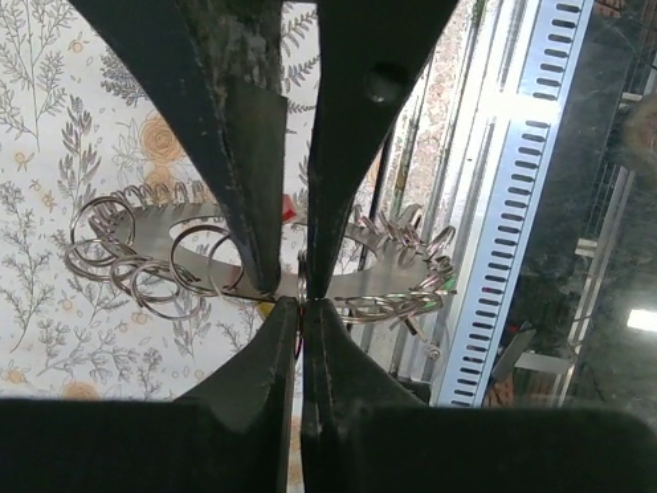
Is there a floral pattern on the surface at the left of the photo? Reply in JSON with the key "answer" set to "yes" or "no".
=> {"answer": "yes"}
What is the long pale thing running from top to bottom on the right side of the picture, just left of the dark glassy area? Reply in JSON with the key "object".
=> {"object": "slotted metal strip"}
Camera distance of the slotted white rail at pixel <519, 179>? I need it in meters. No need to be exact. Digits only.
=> 0.43
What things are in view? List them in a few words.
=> black gripper fingers, metal piece with wire rings, floral-patterned surface, slotted strip, dark glassy surface
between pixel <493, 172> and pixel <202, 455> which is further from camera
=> pixel <493, 172>
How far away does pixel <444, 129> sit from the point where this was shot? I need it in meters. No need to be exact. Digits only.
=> 0.42
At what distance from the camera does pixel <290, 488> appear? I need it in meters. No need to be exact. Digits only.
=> 0.09
